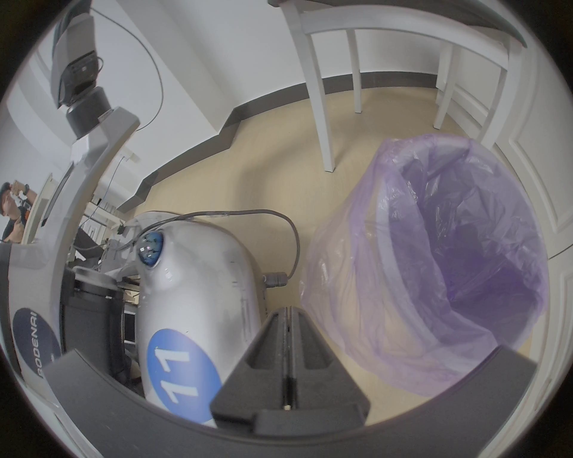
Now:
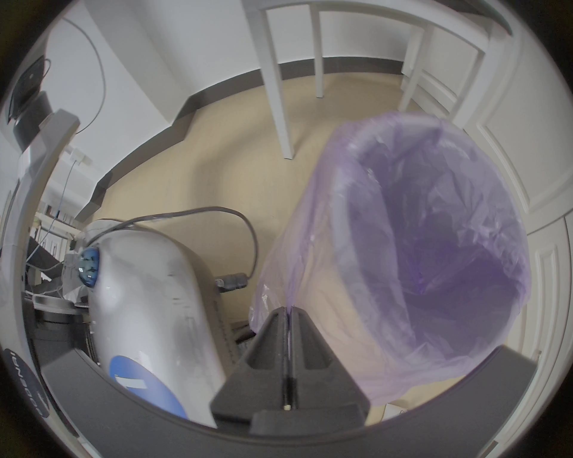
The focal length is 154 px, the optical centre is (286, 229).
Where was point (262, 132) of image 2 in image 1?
[304, 144]
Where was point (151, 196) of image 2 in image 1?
[197, 197]
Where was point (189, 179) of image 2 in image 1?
[234, 184]
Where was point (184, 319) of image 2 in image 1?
[240, 300]
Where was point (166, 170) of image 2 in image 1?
[212, 174]
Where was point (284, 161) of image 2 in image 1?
[324, 174]
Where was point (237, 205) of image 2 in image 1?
[279, 212]
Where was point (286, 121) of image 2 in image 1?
[329, 137]
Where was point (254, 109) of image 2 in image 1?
[296, 122]
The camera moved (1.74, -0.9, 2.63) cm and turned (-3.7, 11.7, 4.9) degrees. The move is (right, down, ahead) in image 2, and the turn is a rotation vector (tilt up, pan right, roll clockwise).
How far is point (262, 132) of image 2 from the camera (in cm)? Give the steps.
Match in image 1: (304, 144)
Lens distortion: too large to triangulate
Depth by eye ≈ 47.6 cm
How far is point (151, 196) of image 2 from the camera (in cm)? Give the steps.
Match in image 1: (197, 197)
Lens distortion: too large to triangulate
Depth by eye ≈ 48.6 cm
